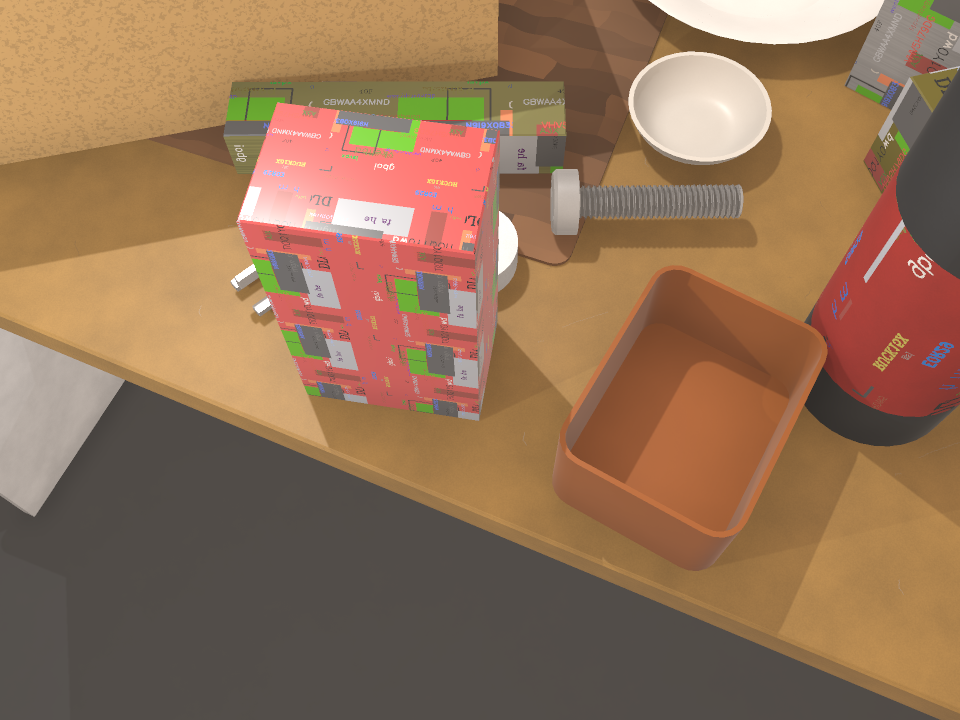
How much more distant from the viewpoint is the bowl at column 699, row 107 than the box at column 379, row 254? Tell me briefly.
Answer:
Something like 22.8 centimetres.
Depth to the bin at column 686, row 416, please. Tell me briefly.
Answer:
Looks like 51.0 centimetres.
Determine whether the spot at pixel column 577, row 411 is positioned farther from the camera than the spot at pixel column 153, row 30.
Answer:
No.
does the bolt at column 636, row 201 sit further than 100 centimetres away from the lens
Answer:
No.
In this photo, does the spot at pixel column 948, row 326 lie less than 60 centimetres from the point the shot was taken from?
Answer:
Yes.
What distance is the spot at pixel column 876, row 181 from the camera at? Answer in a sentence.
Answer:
It's 58.0 centimetres away.
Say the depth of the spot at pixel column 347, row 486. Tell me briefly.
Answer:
146.1 centimetres, roughly.
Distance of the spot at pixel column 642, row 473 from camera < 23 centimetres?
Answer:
No.
